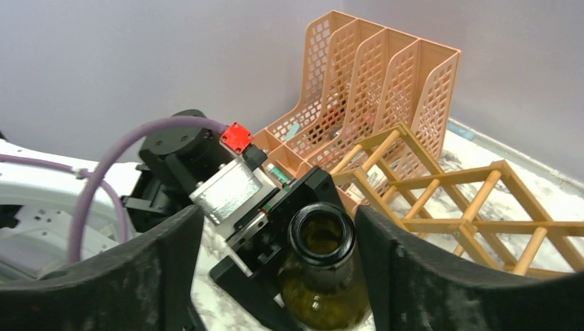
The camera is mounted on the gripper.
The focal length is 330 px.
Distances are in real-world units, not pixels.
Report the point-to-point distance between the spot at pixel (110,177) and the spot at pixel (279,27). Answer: 61.9 centimeters
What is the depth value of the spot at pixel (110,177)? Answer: 35.1 centimeters
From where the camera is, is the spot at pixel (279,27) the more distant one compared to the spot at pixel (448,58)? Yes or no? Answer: yes
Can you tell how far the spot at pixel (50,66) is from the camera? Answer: 58.5 centimeters
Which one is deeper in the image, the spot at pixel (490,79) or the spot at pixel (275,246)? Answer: the spot at pixel (490,79)
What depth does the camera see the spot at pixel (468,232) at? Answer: 38.1 centimeters
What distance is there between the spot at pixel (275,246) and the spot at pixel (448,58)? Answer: 48.4 centimeters
